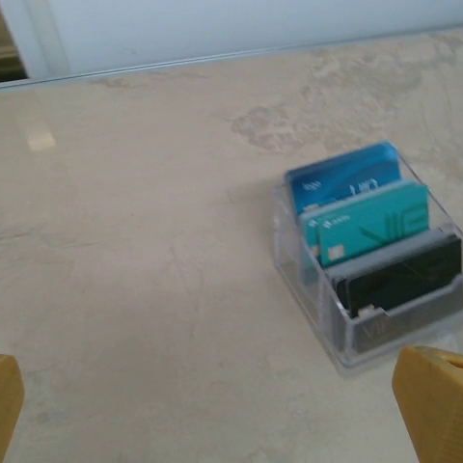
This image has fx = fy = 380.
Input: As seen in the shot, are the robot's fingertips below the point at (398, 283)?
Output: yes
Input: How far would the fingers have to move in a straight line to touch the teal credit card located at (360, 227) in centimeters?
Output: 18.7 cm
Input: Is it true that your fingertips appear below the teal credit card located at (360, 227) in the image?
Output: yes
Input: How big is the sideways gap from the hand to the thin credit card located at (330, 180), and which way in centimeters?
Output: 8.7 cm to the right
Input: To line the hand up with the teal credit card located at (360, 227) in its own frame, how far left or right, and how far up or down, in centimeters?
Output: 10.3 cm to the right, 3.5 cm down
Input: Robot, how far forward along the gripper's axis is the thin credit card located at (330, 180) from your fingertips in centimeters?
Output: 17.8 cm
